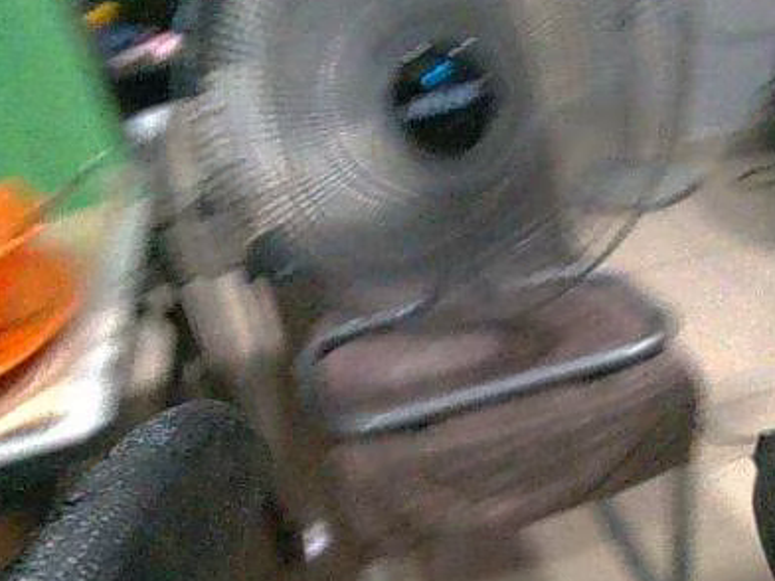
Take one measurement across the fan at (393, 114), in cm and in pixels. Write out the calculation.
Physical span ≈ 41.3 cm
Edges: (198, 114), (675, 114)
Apparent span = 675 - 198 = 477 px
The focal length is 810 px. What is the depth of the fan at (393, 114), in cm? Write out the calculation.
Depth = focal length · physical span / apparent span = 810 · 41.3 / 477 = 70.1 cm
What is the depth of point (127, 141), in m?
0.614
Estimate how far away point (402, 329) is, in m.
0.869
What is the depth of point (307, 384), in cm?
82.9
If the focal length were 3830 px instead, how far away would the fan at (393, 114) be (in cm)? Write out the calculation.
Depth = focal length · physical span / apparent span = 3830 · 41.3 / 477 = 331.6 cm
